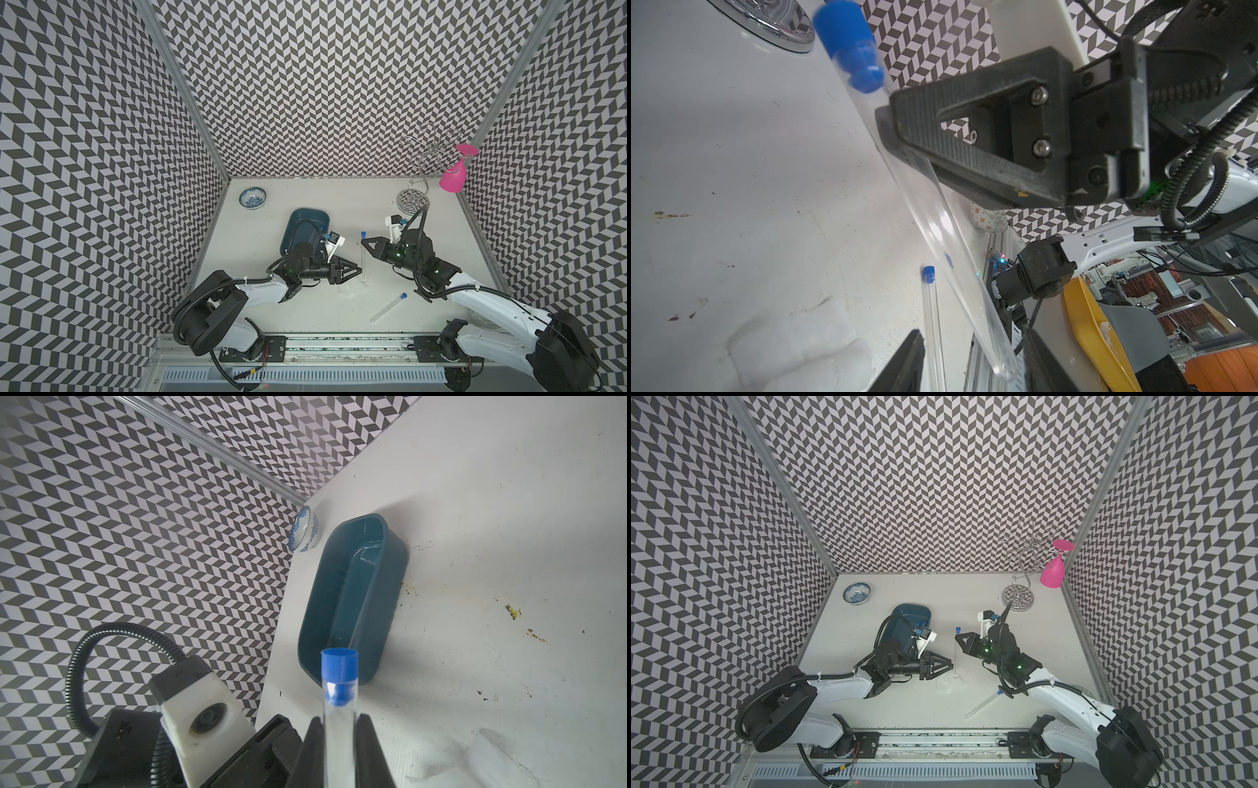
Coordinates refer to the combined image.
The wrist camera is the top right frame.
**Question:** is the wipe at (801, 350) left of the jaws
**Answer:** yes

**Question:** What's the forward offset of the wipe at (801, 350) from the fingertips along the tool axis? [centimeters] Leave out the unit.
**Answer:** 4.4

